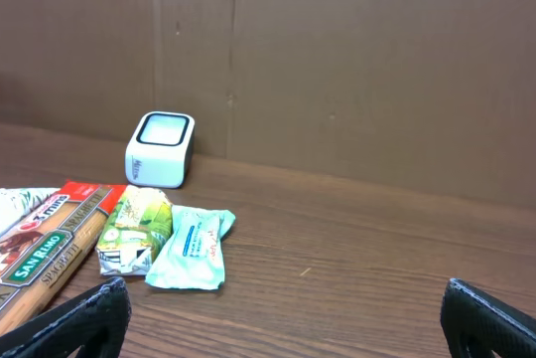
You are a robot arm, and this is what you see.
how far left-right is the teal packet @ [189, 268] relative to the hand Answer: 9.8 cm left
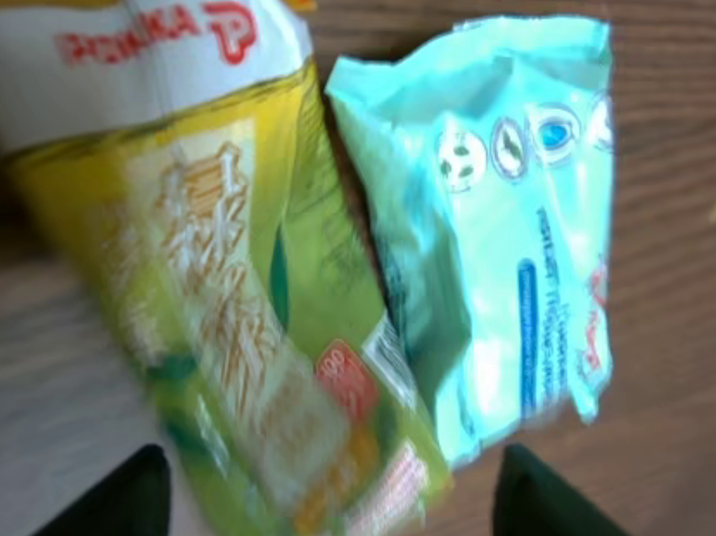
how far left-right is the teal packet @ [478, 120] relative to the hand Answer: 3.5 cm right
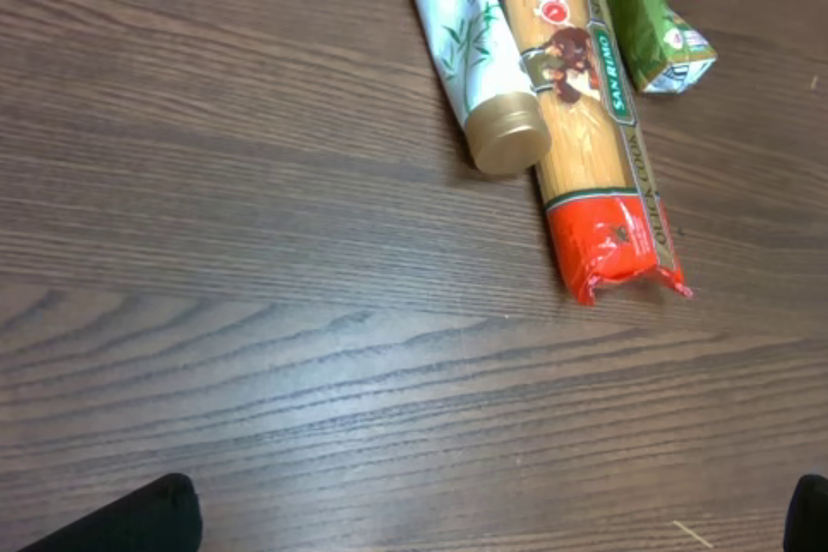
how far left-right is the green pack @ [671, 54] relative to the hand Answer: 13.0 cm right
